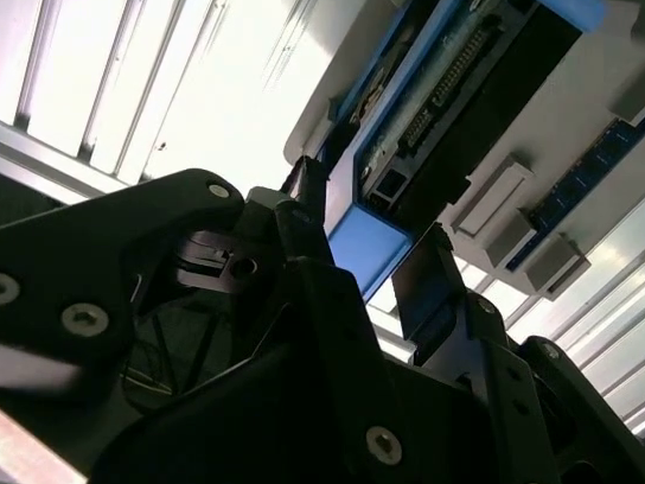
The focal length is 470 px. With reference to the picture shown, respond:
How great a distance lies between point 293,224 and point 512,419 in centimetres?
6.0

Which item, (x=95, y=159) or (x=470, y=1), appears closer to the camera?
(x=470, y=1)

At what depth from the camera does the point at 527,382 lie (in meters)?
0.091

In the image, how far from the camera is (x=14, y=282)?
64 mm

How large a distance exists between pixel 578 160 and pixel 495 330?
213 millimetres

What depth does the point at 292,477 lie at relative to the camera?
6.3 centimetres

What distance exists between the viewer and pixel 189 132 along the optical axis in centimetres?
29.3

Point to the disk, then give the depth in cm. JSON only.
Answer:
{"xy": [470, 93], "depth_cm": 12.0}

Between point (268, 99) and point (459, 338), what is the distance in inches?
8.34

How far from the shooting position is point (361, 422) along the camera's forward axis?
0.064m

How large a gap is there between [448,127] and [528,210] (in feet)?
0.651

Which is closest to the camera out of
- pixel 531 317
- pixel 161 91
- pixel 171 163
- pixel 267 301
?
pixel 267 301

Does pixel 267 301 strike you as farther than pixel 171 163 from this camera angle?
No

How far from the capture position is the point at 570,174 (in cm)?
27.9

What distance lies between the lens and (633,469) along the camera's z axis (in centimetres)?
8.6

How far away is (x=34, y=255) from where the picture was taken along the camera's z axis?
0.069 meters

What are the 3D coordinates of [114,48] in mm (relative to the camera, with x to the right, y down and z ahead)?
(-118, -110, 269)

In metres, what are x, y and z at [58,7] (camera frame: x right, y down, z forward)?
(-0.145, -0.129, 0.260)
